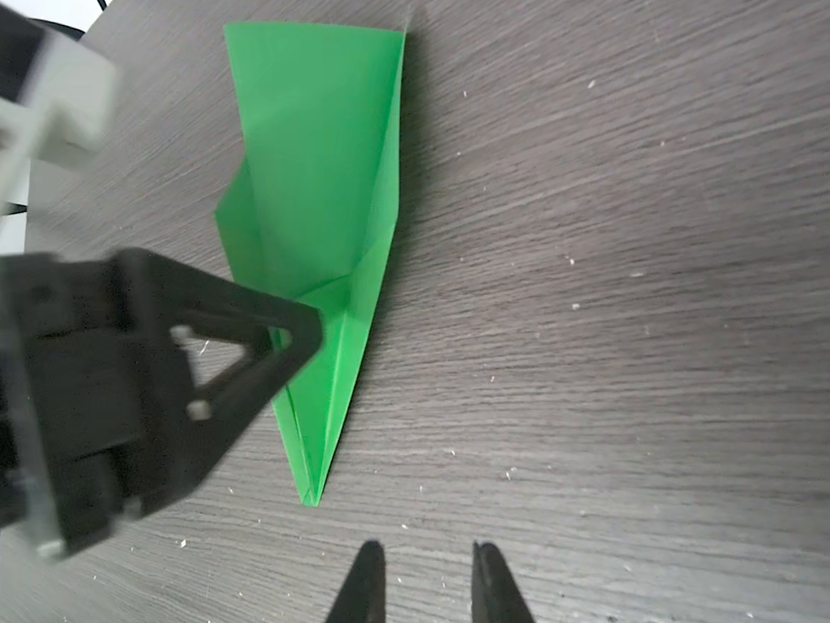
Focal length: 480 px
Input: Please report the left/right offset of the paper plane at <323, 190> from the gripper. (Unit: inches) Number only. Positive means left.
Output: +1.8
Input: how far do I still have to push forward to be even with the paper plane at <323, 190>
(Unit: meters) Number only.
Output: 0.146
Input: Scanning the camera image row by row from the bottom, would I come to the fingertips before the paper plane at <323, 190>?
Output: yes
